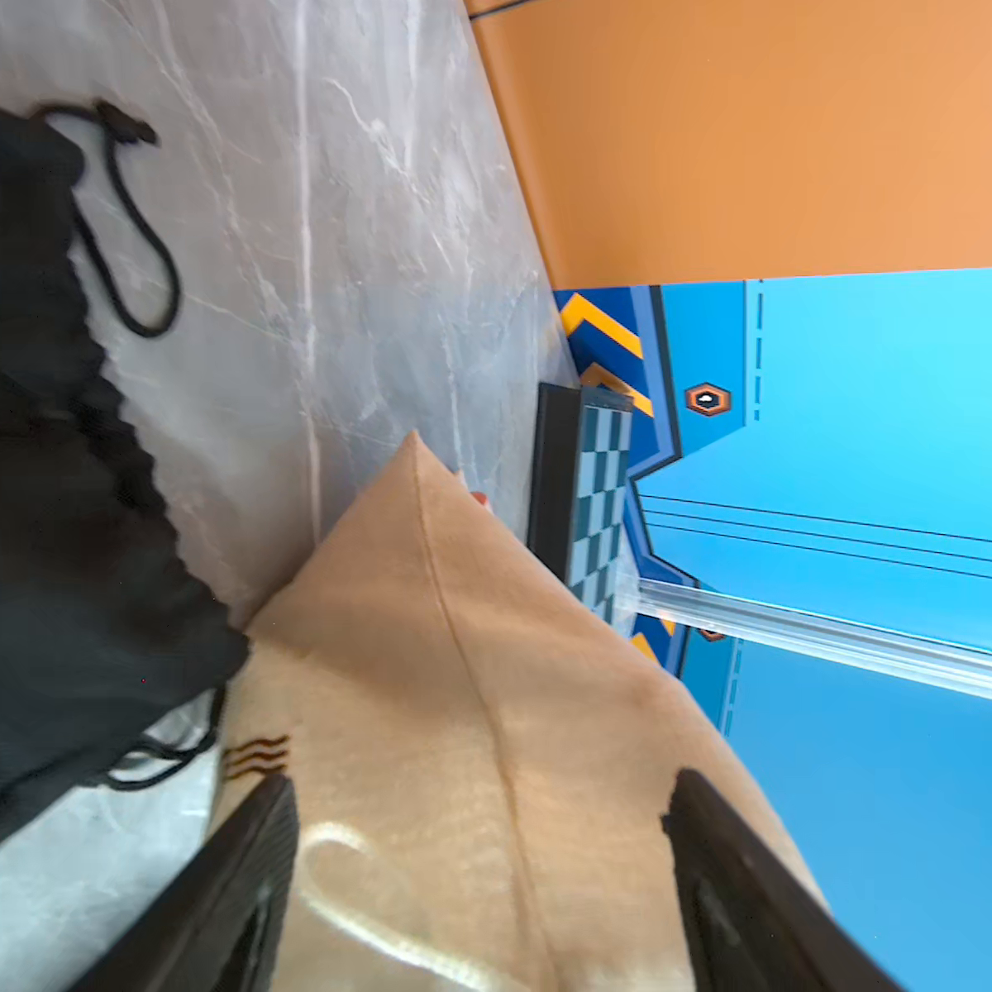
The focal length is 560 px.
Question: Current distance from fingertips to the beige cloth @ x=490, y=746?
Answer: 0.064 m

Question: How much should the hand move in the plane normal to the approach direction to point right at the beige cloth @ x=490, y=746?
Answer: 0.001 m right; 0.043 m down

